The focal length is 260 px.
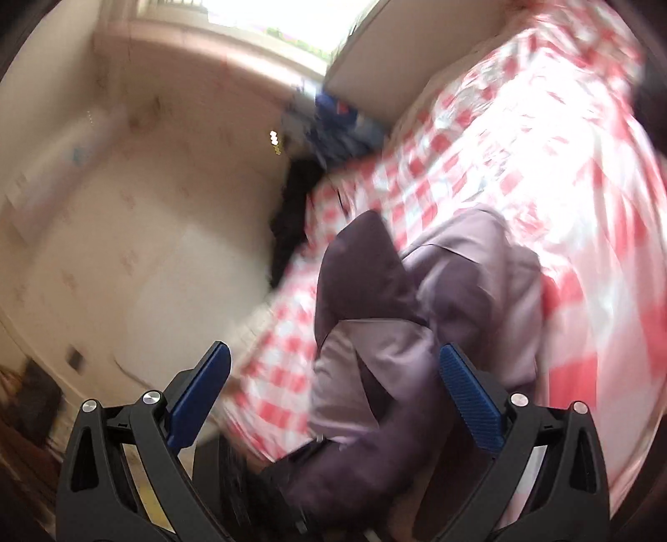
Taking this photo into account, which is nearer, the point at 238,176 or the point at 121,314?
the point at 121,314

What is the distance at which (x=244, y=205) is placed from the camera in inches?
51.07

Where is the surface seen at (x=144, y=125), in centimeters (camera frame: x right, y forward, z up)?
(-121.8, 112.8, 95.7)

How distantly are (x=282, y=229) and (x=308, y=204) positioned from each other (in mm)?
161

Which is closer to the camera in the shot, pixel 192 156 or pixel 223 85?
pixel 223 85

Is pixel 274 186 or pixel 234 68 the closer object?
pixel 234 68

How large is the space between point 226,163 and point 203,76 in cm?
56.6

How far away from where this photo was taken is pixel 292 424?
1.967 feet

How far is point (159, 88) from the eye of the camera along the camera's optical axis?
3.213 feet

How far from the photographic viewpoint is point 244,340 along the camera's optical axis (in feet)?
2.644

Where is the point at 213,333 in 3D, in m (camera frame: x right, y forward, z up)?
(-0.521, 1.030, -0.272)

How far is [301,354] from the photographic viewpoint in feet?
2.432

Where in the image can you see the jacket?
(471, 275)

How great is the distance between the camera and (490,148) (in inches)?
15.38

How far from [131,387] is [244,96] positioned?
136.4 centimetres

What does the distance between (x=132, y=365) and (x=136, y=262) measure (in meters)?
0.480

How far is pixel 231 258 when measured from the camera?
117.7 centimetres

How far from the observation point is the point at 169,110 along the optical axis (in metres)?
1.126

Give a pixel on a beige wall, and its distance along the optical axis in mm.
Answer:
(125, 217), 976 mm
